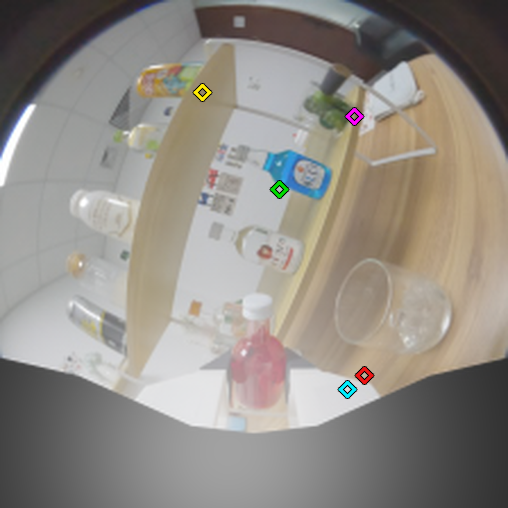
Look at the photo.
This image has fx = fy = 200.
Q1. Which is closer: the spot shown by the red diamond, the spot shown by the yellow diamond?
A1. The spot shown by the yellow diamond.

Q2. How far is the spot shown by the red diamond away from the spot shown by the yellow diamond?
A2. Approximately 42.0 cm.

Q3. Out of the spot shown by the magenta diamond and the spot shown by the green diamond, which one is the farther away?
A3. The spot shown by the green diamond.

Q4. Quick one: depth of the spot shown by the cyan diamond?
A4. Approximately 6.3 cm.

